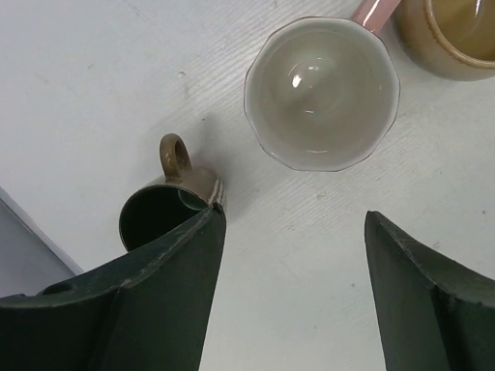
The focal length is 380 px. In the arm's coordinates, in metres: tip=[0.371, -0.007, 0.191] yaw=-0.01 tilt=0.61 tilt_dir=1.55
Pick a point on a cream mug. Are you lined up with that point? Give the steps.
Cream mug: at (486, 3)
Spot straight below the gripper: (297, 172)
Offset right in the image: about 0.140 m
Offset up in the image: about 0.105 m
Image right, in the arm's axes = (cos(yaw), sin(yaw)) = (cos(-0.01), sin(-0.01)) = (1.000, -0.010)
Image up, in the arm's axes = (-sin(yaw), cos(yaw)) = (0.010, 1.000)
Move = offset right * image right + offset up * image up = 0.140 * (1.000, -0.010) + 0.105 * (0.010, 1.000) = (0.141, 0.104) m
Goal = tip + move = (0.371, -0.007) + (0.141, 0.104) = (0.512, 0.097) m
Distance to move = sqrt(0.141^2 + 0.104^2) = 0.175 m
Lined up (within 0.02 m)? 0.175 >= 0.02, so no
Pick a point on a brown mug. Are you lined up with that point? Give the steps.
Brown mug: at (188, 189)
Spot straight below the gripper: (297, 172)
Offset right in the image: about -0.071 m
Offset up in the image: about -0.019 m
Image right, in the arm's axes = (cos(yaw), sin(yaw)) = (cos(-0.01), sin(-0.01)) = (1.000, -0.010)
Image up, in the arm's axes = (-sin(yaw), cos(yaw)) = (0.010, 1.000)
Move = offset right * image right + offset up * image up = -0.071 * (1.000, -0.010) + (-0.019) * (0.010, 1.000) = (-0.071, -0.018) m
Goal = tip + move = (0.371, -0.007) + (-0.071, -0.018) = (0.300, -0.025) m
Distance to move = sqrt((-0.071)^2 + (-0.018)^2) = 0.073 m
Lined up (within 0.02 m)? 0.073 >= 0.02, so no
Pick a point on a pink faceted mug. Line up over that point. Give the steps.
Pink faceted mug: at (323, 83)
Spot straight below the gripper: (297, 172)
Offset right in the image: about 0.018 m
Offset up in the image: about 0.045 m
Image right, in the arm's axes = (cos(yaw), sin(yaw)) = (cos(-0.01), sin(-0.01)) = (1.000, -0.010)
Image up, in the arm's axes = (-sin(yaw), cos(yaw)) = (0.010, 1.000)
Move = offset right * image right + offset up * image up = 0.018 * (1.000, -0.010) + 0.045 * (0.010, 1.000) = (0.018, 0.045) m
Goal = tip + move = (0.371, -0.007) + (0.018, 0.045) = (0.389, 0.038) m
Distance to move = sqrt(0.018^2 + 0.045^2) = 0.048 m
Lined up before moving (within 0.02 m)? 0.048 >= 0.02, so no
